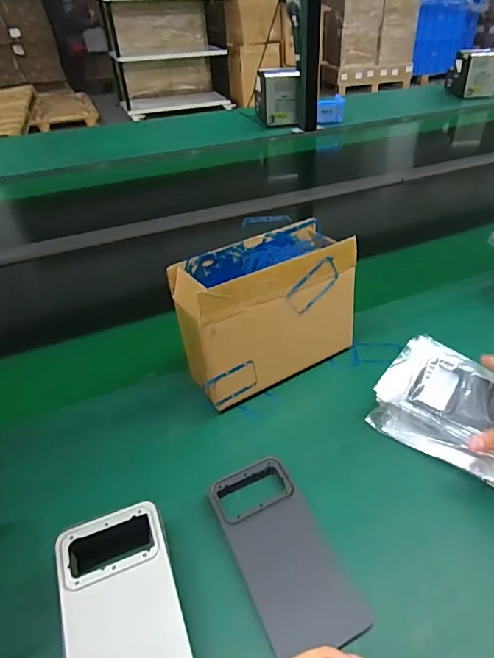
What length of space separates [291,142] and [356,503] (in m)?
1.226

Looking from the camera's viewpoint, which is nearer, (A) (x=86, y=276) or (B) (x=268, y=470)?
(B) (x=268, y=470)

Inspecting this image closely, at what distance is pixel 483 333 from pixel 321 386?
9.92 inches

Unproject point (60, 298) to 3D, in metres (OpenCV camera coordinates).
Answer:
(-0.736, -0.121, 1.822)

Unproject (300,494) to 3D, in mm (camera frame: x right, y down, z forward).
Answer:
(50, 151, 398)

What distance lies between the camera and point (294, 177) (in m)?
1.436

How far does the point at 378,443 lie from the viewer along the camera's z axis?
43.4 centimetres

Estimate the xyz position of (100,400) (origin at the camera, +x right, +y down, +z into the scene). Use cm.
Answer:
(-16.5, 8.1, 51.7)

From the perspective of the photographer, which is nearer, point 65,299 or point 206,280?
point 206,280

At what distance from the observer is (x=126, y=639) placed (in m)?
0.298

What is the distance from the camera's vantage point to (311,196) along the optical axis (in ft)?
3.649

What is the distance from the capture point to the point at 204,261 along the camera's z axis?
0.465 meters

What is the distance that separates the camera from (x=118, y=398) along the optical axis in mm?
518

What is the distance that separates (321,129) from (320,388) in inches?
42.85

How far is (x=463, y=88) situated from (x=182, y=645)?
6.259ft

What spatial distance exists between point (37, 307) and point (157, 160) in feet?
2.966

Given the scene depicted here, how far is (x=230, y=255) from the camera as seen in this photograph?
0.479 metres

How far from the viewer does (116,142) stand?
1470mm

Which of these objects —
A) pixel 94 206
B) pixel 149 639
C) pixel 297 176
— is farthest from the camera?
pixel 94 206

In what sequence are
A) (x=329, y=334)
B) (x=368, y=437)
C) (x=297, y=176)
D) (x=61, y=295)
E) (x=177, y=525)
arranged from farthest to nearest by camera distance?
1. (x=61, y=295)
2. (x=297, y=176)
3. (x=329, y=334)
4. (x=368, y=437)
5. (x=177, y=525)

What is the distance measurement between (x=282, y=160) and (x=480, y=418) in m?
1.195

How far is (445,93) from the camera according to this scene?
1.690 meters

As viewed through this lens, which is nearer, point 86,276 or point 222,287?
point 222,287
